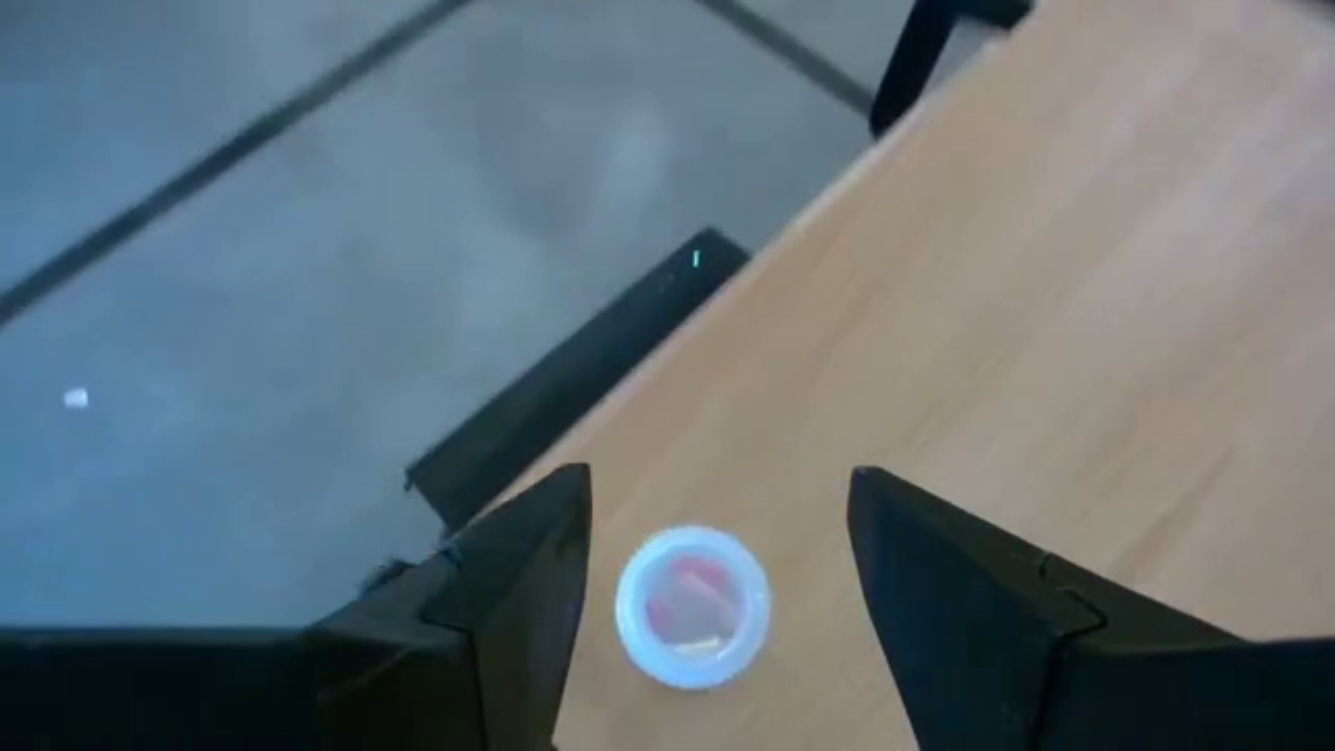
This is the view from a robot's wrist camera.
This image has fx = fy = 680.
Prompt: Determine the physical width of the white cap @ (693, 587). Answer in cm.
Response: around 4.4 centimetres

